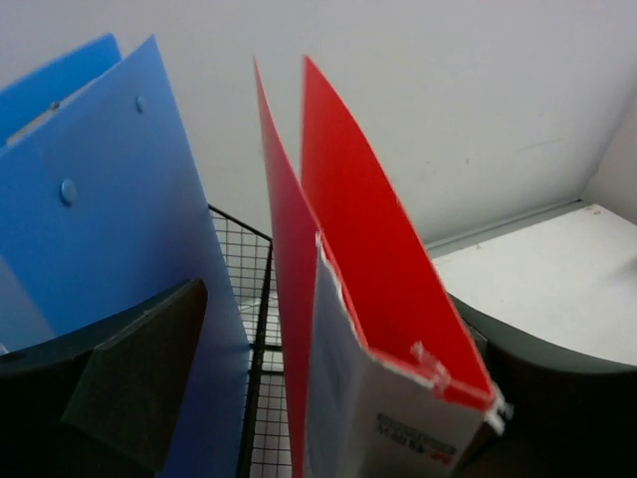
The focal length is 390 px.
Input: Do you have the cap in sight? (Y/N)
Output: N
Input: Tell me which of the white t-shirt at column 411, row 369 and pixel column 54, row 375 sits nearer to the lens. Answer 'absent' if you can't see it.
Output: absent
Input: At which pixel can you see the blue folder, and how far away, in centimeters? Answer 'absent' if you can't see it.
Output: column 110, row 220, 13.5 centimeters
